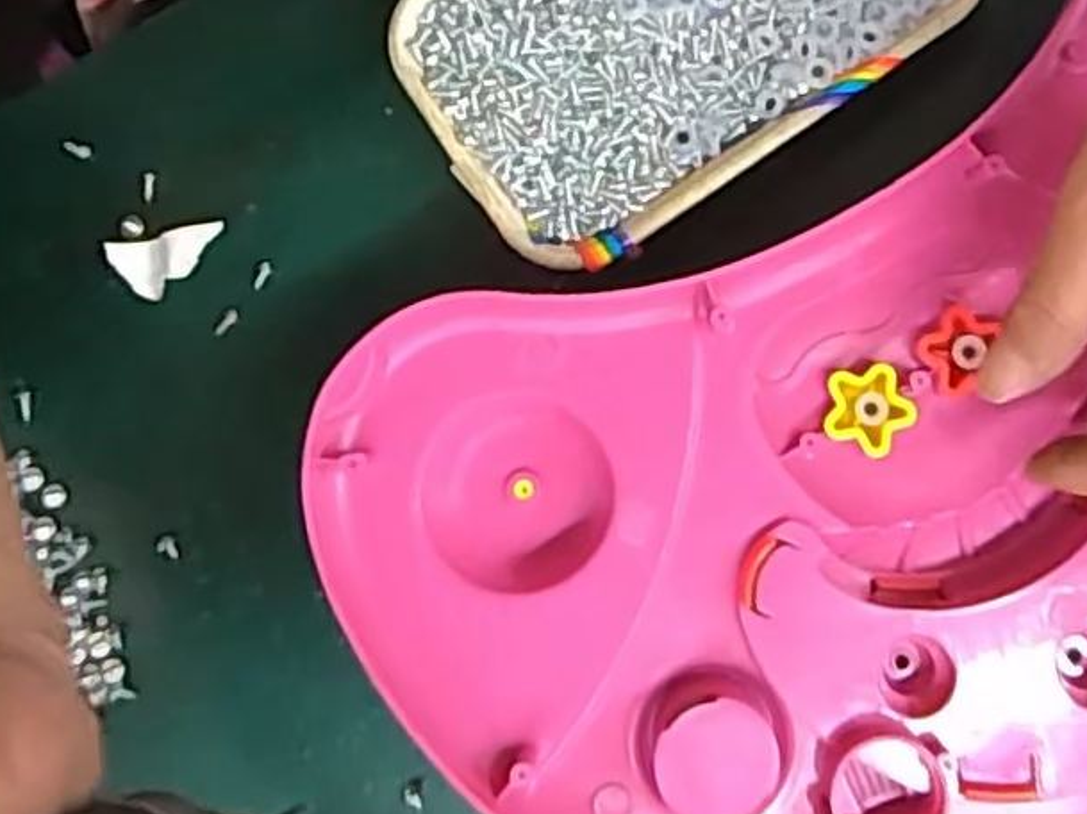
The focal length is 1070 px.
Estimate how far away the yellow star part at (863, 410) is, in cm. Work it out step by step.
Endpoints: (822, 416), (919, 416)
Actual size: about 2.9 cm
Size in the image = 919 - 822 = 97 px
Depth = focal length * actual size / size in the image = 1070 * 2.9 / 97 = 32.0 cm
